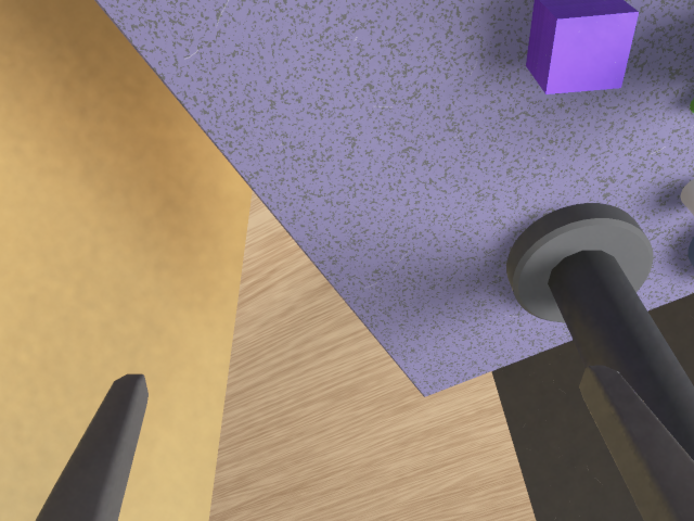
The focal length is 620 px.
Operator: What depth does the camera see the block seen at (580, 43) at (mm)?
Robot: 303
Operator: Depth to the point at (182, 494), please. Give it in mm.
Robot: 555
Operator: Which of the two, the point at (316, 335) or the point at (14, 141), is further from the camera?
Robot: point at (316, 335)
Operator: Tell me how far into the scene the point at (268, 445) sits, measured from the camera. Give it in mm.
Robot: 2020
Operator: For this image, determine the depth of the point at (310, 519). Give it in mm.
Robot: 2321
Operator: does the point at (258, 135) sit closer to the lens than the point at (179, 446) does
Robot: yes
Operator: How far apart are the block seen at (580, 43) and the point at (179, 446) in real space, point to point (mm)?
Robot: 476
